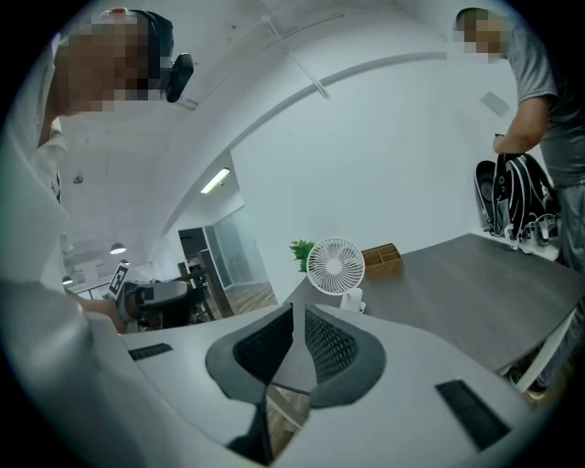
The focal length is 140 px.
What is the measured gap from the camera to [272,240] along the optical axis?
117.4cm

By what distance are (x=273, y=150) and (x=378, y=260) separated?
112.1cm

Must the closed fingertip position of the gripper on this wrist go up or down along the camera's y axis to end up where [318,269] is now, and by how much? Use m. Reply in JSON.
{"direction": "down", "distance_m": 0.036}

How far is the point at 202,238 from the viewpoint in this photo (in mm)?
4187

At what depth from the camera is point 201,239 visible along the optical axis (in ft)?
13.582

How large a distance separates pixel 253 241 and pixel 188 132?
2.929 meters

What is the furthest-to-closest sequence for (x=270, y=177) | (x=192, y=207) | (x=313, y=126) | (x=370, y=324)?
(x=192, y=207)
(x=270, y=177)
(x=313, y=126)
(x=370, y=324)

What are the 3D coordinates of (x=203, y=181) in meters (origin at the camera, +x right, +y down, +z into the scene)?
(-1.278, -0.749, 1.617)

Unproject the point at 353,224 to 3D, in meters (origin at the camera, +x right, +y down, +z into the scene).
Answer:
(0.378, -0.077, 0.878)

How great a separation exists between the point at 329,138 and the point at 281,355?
3.653ft

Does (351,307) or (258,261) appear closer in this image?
(351,307)

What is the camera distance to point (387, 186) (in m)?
0.749

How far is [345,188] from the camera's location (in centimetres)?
86.1

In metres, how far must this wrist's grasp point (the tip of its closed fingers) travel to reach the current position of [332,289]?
0.269

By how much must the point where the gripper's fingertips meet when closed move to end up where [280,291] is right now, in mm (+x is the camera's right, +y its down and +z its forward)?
(-145, 462, 1126)

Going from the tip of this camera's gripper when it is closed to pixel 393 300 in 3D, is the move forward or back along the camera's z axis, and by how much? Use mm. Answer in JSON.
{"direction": "forward", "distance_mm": 318}

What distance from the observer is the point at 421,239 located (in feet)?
2.275

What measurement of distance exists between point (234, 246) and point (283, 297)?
3.527 meters

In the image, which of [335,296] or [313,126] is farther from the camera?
[313,126]

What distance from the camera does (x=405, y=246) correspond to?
74.7 cm

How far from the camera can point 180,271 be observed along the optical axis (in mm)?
2491

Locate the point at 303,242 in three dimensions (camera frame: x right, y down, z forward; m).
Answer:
(0.044, 0.040, 0.812)

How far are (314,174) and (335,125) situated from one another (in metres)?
0.389

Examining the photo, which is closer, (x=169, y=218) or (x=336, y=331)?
(x=336, y=331)

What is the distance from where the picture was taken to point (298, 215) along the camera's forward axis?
1037 mm

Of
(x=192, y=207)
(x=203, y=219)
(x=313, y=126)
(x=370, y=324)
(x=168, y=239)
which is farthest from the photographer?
(x=203, y=219)

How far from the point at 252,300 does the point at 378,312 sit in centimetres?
298.6
